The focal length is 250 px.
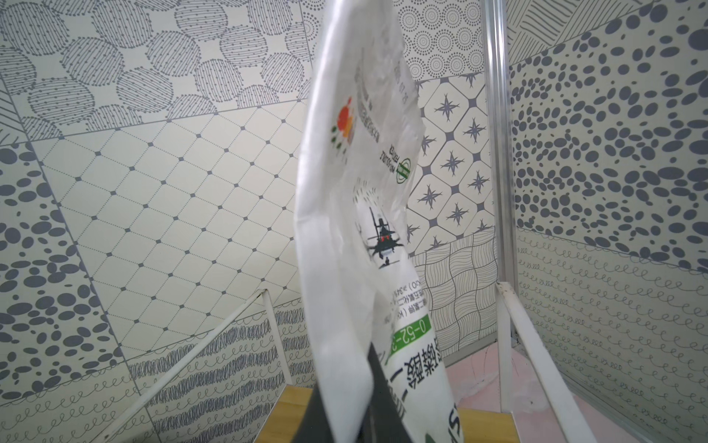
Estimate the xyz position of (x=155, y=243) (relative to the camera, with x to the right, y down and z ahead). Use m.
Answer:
(-0.316, 0.041, 0.403)

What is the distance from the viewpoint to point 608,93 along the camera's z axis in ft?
1.26

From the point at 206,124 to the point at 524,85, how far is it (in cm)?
60.6

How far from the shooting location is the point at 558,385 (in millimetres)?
145

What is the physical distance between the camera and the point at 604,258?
444 mm

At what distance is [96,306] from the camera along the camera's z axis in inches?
15.40

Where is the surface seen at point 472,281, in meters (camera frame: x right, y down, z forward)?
(0.311, 0.156, 0.627)

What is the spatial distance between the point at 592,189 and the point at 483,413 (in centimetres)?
40.8

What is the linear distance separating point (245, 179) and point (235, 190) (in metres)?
0.02

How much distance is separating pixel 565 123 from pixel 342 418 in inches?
23.24

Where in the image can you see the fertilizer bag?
[356,192]

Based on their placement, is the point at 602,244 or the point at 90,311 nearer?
the point at 90,311

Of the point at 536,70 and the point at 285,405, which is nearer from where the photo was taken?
the point at 285,405

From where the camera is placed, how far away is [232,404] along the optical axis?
18.89 inches

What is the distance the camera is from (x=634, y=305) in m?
0.42

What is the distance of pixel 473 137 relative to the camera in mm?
566

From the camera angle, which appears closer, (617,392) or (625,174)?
(625,174)

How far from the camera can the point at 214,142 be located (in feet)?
1.34

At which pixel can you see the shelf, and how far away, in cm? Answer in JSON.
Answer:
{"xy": [291, 406], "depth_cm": 33.2}
